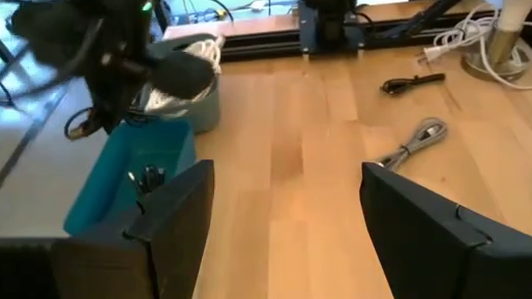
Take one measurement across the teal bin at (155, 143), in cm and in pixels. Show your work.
Real size ≈ 18.4 cm
Edges: (74, 203), (189, 122)
Apparent size = √((189 − 74)² + (203 − 122)²) = 141 px
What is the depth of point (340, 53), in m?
0.67
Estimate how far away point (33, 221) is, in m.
1.49
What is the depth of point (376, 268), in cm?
37.8
